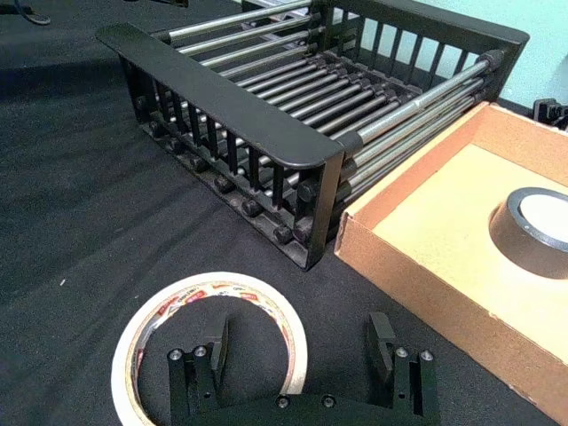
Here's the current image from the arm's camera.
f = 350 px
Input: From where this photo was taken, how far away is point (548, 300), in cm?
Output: 20.7
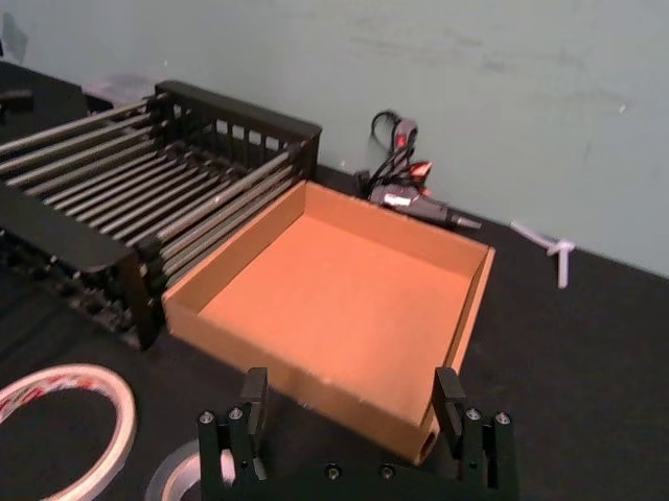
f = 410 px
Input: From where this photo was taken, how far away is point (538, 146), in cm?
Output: 41.5
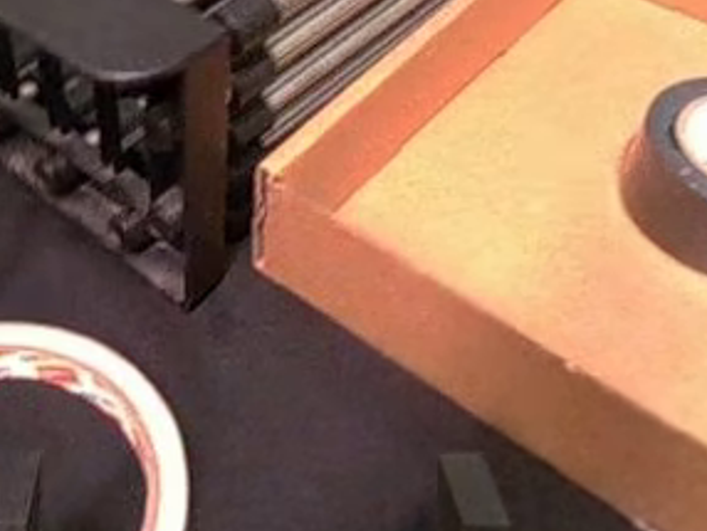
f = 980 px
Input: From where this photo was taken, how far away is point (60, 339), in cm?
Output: 23.7
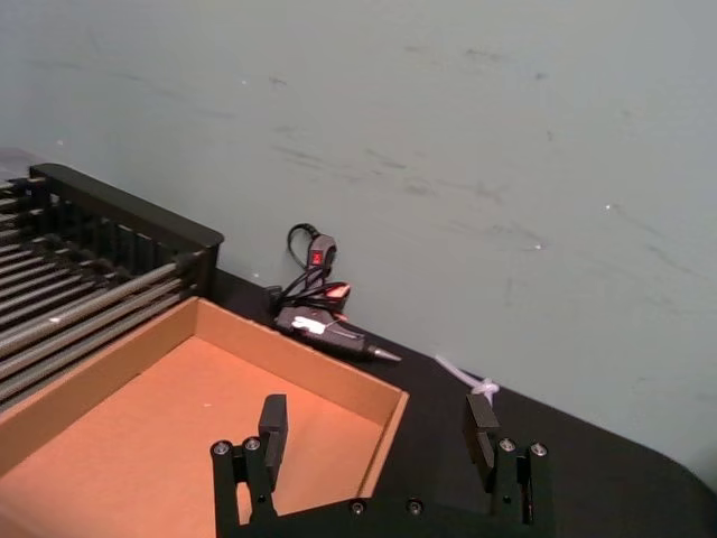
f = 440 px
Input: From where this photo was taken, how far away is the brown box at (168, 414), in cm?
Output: 31.5
